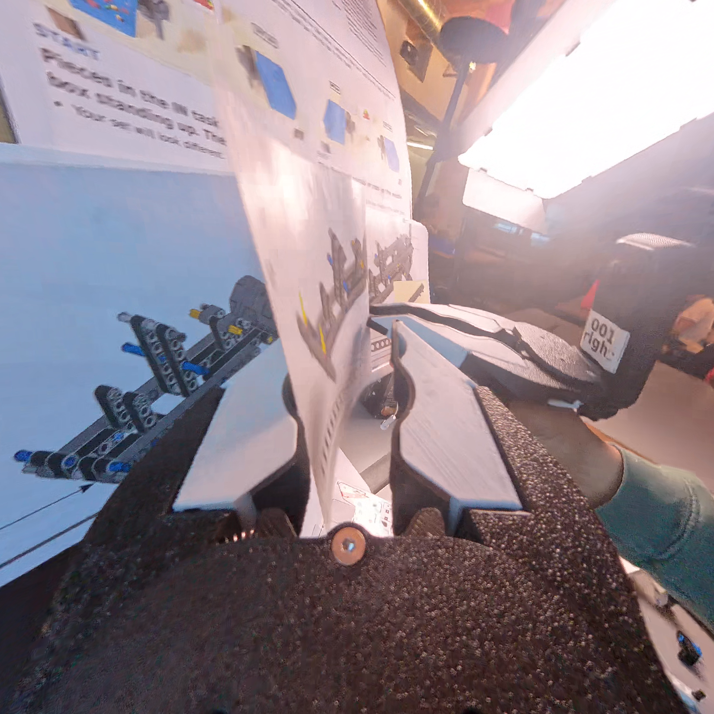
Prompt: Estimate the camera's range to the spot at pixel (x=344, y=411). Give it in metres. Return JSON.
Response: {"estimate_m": 0.149}

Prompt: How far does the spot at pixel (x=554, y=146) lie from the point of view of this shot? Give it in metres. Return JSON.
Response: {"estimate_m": 0.437}

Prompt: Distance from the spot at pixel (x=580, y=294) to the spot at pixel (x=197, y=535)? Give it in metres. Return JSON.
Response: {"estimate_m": 1.568}

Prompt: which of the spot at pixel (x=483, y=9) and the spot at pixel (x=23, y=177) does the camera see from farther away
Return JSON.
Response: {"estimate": "spot at pixel (x=483, y=9)"}

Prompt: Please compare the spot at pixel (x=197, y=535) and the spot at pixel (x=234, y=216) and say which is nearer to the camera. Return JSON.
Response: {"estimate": "spot at pixel (x=197, y=535)"}

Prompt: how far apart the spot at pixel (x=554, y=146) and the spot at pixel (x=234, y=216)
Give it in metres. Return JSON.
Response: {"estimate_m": 0.514}

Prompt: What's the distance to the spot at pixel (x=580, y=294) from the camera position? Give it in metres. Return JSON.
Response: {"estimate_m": 1.255}

